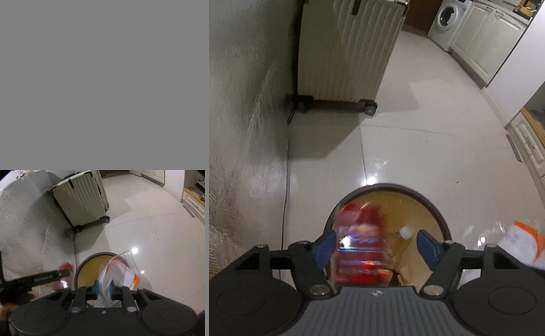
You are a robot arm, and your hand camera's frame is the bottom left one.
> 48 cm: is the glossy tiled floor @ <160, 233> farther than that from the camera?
Yes.
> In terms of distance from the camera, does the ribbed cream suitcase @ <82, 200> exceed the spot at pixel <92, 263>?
Yes.
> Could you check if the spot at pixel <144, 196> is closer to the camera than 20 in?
No.
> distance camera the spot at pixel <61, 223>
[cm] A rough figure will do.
About 66 cm.
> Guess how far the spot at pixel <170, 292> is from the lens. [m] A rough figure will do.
About 0.48 m.
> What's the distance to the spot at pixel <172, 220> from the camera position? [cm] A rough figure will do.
About 73 cm.
